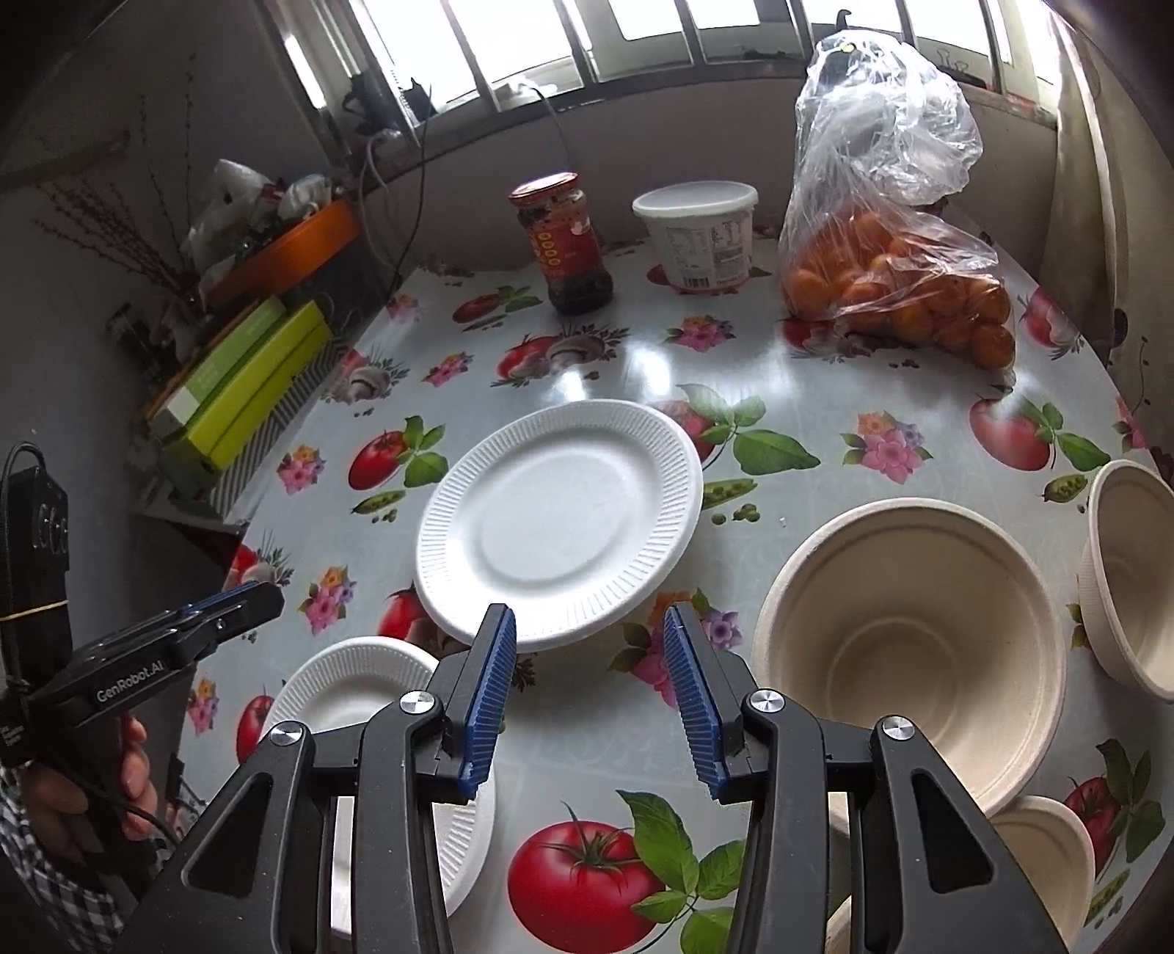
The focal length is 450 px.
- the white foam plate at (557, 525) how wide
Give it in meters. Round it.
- It measures about 0.17 meters.
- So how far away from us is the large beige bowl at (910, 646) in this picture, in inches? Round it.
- It's 6 inches away.
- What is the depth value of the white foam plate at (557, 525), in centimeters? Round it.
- Roughly 26 centimeters from the viewpoint.
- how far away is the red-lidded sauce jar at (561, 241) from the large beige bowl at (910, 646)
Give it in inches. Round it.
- The distance is about 16 inches.
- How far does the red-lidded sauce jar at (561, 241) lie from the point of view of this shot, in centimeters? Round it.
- 36 centimeters or so.
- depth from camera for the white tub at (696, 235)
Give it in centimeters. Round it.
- About 33 centimeters from the camera.
